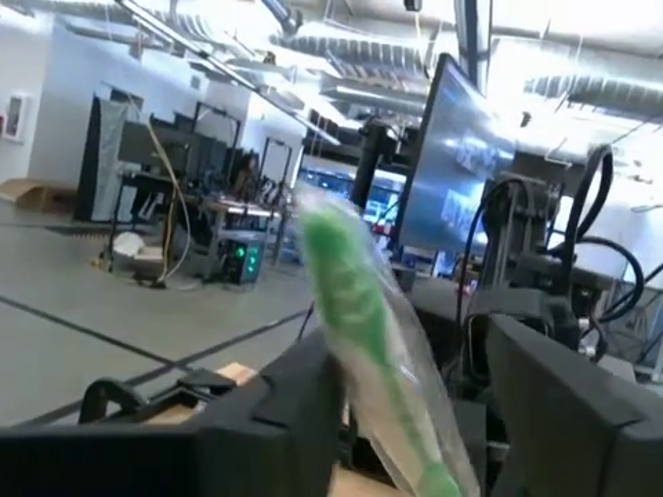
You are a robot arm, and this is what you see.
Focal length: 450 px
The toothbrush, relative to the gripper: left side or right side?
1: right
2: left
2

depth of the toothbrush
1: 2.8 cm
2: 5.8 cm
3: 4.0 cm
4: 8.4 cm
4

